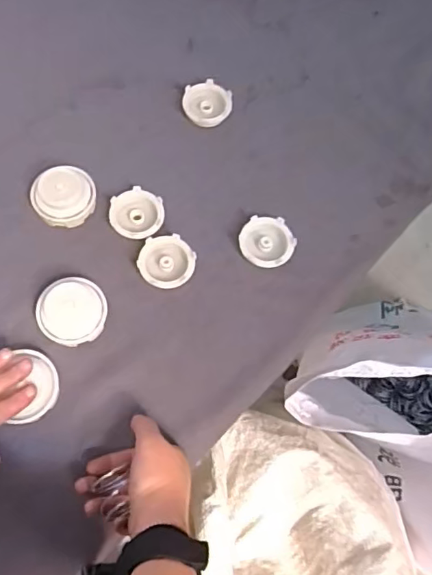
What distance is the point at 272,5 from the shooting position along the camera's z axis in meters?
0.626

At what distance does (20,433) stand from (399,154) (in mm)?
477

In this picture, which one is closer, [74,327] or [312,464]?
[74,327]

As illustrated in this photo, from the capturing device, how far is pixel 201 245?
50.5 cm

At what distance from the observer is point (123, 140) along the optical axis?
55.2 centimetres

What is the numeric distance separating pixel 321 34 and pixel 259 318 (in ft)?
1.210

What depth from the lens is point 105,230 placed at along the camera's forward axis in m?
0.504

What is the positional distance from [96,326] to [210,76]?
1.053 feet

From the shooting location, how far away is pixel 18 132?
0.545 m

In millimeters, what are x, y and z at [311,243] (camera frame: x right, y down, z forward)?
(95, -44, 520)

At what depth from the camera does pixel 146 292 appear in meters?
0.478

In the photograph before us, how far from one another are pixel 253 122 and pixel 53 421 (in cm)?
37.7

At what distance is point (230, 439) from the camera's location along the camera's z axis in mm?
515

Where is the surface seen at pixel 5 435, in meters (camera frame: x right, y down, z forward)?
(-0.177, 0.125, 0.429)

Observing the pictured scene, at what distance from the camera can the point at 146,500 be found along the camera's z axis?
1.195ft

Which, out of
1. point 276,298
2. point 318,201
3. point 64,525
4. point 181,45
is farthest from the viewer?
point 181,45

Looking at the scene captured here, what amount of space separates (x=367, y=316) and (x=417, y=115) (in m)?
0.322

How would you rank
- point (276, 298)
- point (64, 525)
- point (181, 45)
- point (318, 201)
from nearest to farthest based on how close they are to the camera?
point (64, 525) → point (276, 298) → point (318, 201) → point (181, 45)

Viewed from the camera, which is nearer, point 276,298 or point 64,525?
point 64,525

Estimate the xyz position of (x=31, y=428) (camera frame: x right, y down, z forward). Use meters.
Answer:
(-0.157, 0.120, 0.433)

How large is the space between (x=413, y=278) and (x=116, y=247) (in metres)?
0.916

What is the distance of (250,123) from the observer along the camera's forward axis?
57.6 cm

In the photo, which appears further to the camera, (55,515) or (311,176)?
(311,176)
